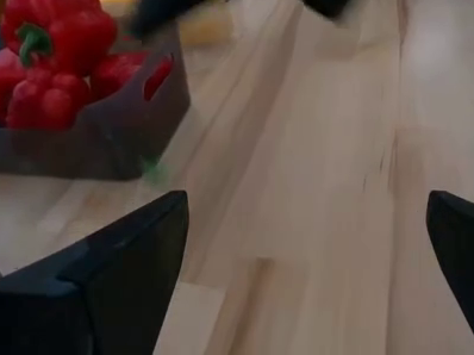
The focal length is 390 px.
I'm aiming for the small green scrap located at column 151, row 169: left or right from here? -> Left.
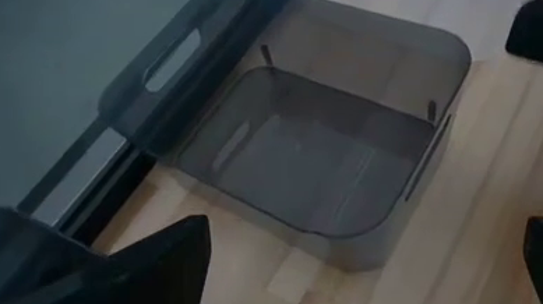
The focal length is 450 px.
I'm aiming for the dark-grey basket located at column 302, row 135: left or right from here? -> Left.
